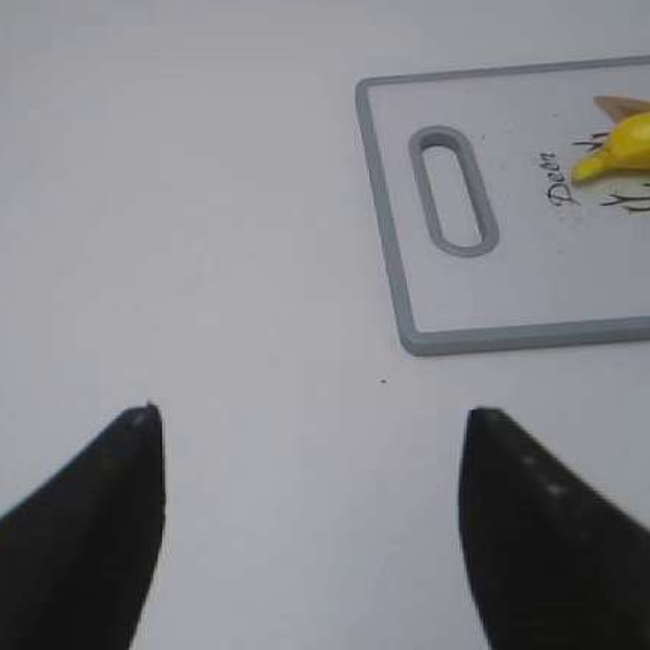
How far in front of the tool tip does the board near (533, 332) sit along the approach axis, ignoring sideways offset?
(A) 14 inches
(B) 7 inches
(C) 5 inches
(D) 10 inches
-> D
Is the board near (533, 332) on the left or right of the gripper as seen in the photo?
(A) left
(B) right
-> B
